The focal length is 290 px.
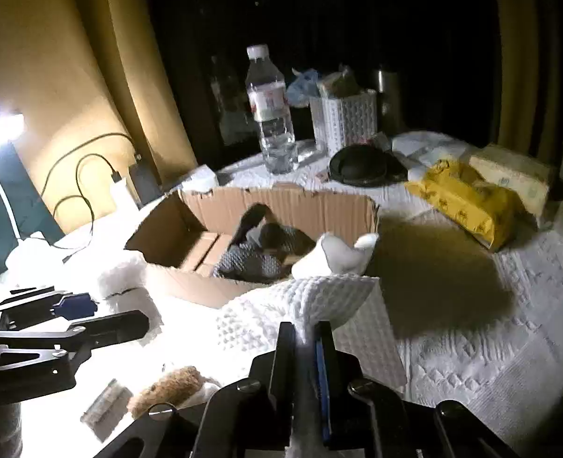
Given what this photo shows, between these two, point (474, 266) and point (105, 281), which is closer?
point (105, 281)

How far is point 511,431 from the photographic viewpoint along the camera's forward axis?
12.4 cm

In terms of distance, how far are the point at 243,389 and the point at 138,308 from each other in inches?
5.44

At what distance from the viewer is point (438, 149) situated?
0.393 metres

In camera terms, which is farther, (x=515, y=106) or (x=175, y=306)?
(x=515, y=106)

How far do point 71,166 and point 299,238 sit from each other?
0.411m

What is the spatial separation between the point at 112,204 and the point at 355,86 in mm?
494

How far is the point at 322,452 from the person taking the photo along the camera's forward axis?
76mm

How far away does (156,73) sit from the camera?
37.3 centimetres

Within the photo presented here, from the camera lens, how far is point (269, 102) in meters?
0.413

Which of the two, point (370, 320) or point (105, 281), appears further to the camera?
point (105, 281)

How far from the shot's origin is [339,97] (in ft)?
1.470

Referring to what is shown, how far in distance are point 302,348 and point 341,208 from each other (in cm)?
20.7

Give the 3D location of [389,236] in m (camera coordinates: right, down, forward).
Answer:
(0.126, 0.008, 0.323)

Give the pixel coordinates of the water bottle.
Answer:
[271,112]

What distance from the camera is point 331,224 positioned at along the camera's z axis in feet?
1.008

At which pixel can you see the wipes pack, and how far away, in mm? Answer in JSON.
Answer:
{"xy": [466, 203], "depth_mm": 278}

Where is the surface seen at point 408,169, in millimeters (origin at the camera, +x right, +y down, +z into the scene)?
(199, -98, 420)

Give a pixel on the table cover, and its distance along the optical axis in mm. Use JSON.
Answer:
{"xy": [494, 360], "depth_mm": 176}

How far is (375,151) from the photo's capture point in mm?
405
